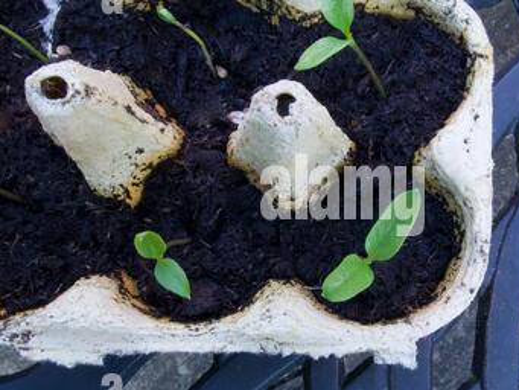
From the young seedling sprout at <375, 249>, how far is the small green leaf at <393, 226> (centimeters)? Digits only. 0.7
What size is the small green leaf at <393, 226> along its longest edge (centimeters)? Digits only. 1.8
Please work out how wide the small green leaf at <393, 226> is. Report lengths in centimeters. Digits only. 0.7
